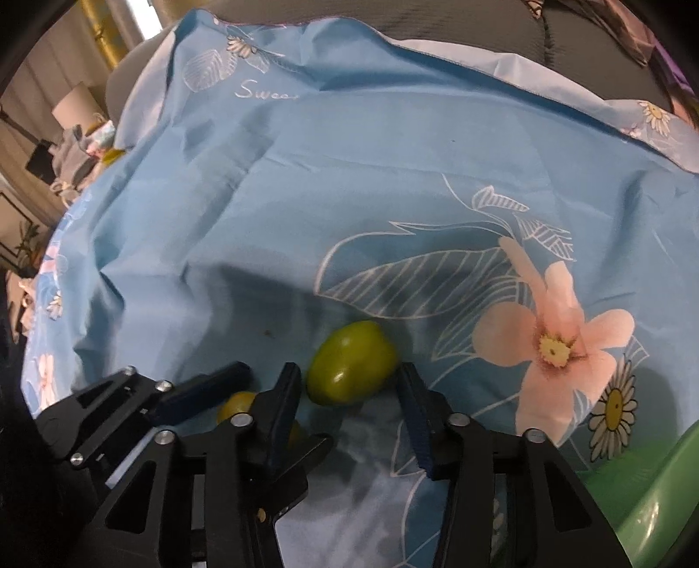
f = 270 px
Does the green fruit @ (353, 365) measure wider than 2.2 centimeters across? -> Yep.
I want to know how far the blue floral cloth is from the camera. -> 17.6 centimeters.
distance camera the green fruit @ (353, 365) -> 10.4 centimeters.
